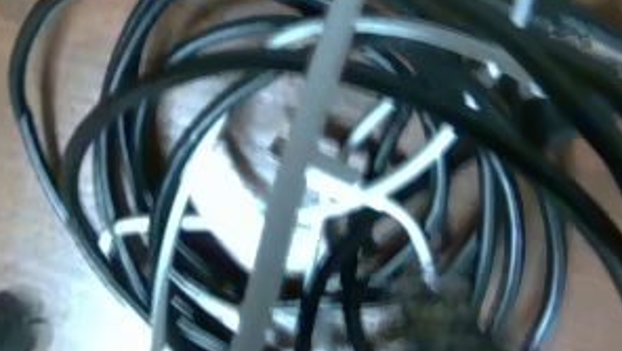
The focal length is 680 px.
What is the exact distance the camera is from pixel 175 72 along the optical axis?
0.166m

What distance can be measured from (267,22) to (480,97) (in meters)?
0.054

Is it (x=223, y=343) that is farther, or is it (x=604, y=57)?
(x=223, y=343)

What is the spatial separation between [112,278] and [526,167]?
120 millimetres

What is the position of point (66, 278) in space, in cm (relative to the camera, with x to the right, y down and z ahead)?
(-7.7, 3.3, 20.9)

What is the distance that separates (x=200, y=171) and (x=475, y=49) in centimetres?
8.3

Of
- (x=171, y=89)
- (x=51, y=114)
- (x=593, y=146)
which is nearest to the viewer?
(x=593, y=146)

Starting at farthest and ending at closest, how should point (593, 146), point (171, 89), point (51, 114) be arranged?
point (51, 114)
point (171, 89)
point (593, 146)

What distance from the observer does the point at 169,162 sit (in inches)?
7.25

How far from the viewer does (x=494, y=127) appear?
15.0 cm

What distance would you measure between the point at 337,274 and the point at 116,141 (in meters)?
0.070

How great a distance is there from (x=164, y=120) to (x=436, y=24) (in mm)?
81

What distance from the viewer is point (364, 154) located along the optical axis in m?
0.181

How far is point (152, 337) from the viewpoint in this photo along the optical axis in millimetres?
204

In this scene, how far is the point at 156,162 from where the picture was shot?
0.627ft

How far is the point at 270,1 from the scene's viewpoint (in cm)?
17.3

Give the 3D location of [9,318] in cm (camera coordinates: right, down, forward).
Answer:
(-3.8, 1.8, 8.4)

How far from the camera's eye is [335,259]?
185 millimetres

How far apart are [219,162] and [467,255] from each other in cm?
6.9

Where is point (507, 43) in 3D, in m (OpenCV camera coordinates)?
(0.039, -0.027, 0.143)

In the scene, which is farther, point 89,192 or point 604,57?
point 89,192

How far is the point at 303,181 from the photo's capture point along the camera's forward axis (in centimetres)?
17.9

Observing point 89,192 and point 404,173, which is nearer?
point 404,173
